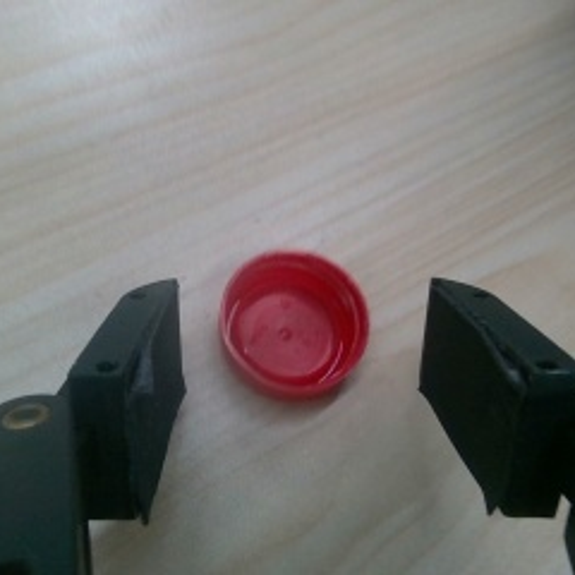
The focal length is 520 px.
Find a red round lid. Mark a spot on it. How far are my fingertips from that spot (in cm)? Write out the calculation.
Where the fingertips would meet: pixel (298, 322), depth ≈ 11.4 cm
Red round lid: pixel (293, 324), depth ≈ 12.3 cm
Forward = object depth - fingertip depth = 12.3 - 11.4 = 0.9 cm
Right of the fingertips ≈ 0.0 cm
Down from the fingertips ≈ 0.1 cm
Total distance = √(forward² + right² + down²) = √(0.9² + 0.0² + 0.1²) = 0.9 cm
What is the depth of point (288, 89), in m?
0.157
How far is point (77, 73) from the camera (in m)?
0.148
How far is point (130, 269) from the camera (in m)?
0.125
